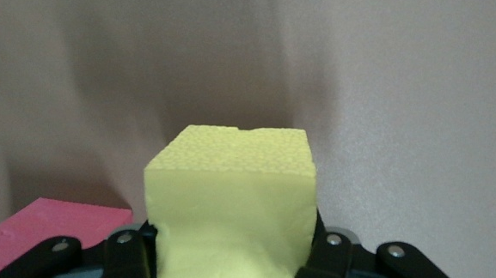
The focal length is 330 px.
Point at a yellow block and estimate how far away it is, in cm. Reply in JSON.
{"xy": [230, 190], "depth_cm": 11.3}
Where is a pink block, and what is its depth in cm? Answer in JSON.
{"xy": [47, 218], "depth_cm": 18.4}
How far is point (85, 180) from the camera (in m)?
0.200
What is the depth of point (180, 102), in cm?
18.8
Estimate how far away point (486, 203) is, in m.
0.186
